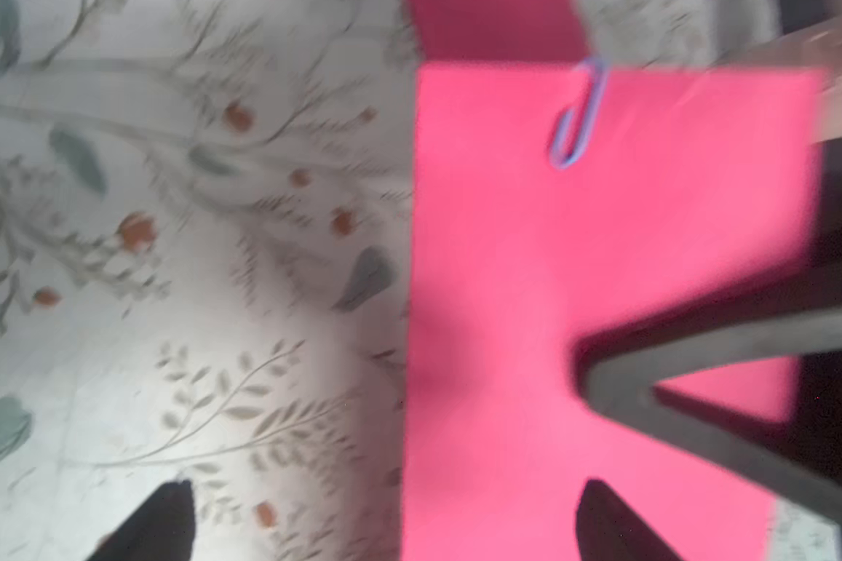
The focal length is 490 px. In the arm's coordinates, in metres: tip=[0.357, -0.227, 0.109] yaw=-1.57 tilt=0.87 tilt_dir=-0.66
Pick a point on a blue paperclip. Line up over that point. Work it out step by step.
Blue paperclip: pixel (581, 116)
Where the gripper would land: (222, 423)
Error right in the picture ≈ 0.033 m
Error up in the picture ≈ 0.073 m
Picture right, in the arm's axes = (cos(yaw), sin(yaw)) = (cos(-1.57), sin(-1.57)) = (0.001, -1.000)
Picture up, in the arm's axes = (-sin(yaw), cos(yaw)) = (1.000, 0.001)
Move = error right × picture right + error up × picture up = 0.033 × (0.001, -1.000) + 0.073 × (1.000, 0.001) = (0.073, -0.033) m
Target = tip + move = (0.357, -0.227) + (0.073, -0.033) = (0.430, -0.260) m
Length of the move = √(0.073² + (-0.033)²) = 0.080 m
Lined up already (within 0.02 m)? 0.080 ≥ 0.02, so no
